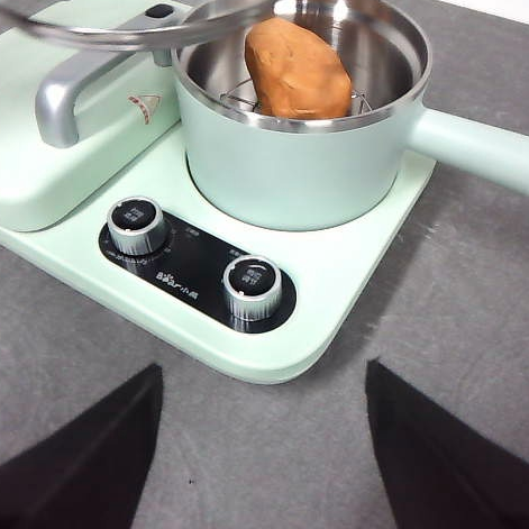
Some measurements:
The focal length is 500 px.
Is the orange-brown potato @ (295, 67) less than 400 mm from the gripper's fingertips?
Yes
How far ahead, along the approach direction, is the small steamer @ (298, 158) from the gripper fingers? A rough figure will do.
18 cm
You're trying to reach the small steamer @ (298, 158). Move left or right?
Right
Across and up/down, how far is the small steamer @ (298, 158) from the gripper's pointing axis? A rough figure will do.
Right 2 cm, then up 2 cm
